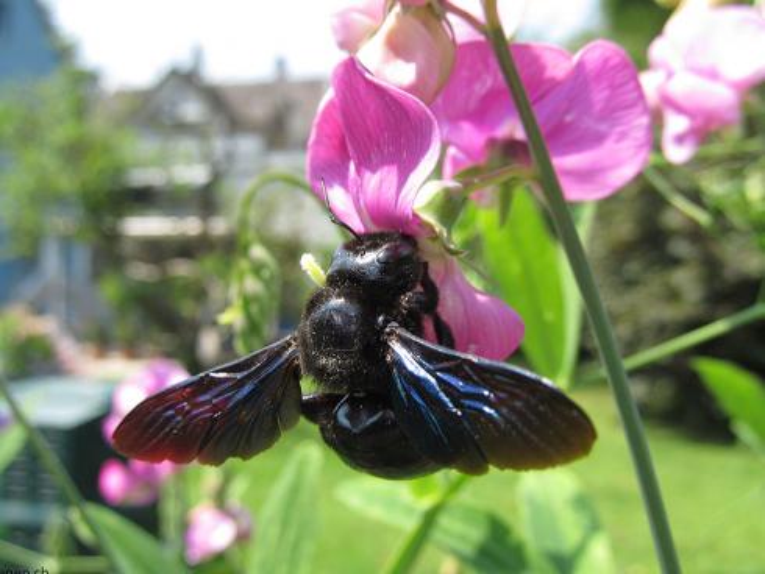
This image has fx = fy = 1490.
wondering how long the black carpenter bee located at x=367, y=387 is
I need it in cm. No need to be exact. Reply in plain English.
Probably 4 cm.
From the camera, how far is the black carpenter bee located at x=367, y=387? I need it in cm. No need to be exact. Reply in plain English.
Close to 13 cm.
